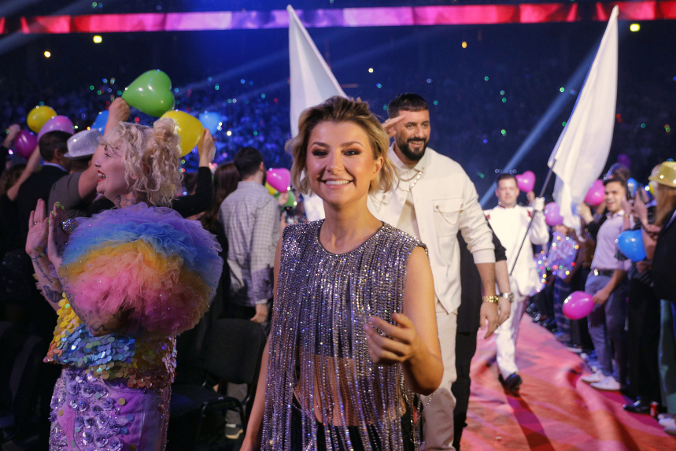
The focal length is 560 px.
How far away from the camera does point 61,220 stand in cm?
203

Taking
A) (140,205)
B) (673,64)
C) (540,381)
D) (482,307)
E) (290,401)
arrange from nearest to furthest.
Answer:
1. (290,401)
2. (140,205)
3. (482,307)
4. (540,381)
5. (673,64)

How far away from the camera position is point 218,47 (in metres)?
15.2

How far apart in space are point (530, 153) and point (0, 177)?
1251cm

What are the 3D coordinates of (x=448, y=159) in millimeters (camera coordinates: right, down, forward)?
(624, -374, 3154)

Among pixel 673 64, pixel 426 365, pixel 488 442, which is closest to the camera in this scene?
pixel 426 365

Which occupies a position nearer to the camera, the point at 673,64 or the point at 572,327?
the point at 572,327

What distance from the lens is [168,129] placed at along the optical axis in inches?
80.9

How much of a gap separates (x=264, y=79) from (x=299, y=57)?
1153 centimetres

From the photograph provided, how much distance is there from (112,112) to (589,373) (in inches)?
206

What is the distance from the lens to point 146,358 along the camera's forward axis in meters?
1.85

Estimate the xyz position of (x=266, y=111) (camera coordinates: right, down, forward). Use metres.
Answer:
(-1.82, -2.91, 14.21)

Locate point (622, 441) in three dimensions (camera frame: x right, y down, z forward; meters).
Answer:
(1.93, 1.47, 3.82)

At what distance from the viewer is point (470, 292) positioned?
3.60 meters

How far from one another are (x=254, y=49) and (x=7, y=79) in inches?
247

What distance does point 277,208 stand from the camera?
14.1 ft

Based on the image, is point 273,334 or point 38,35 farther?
point 38,35

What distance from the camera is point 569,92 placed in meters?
14.3

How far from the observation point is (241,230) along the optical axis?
4244 mm

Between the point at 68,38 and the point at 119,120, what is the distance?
13.8 m

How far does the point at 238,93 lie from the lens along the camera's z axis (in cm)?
1459

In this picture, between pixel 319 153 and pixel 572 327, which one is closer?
pixel 319 153

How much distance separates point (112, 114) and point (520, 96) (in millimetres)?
13551
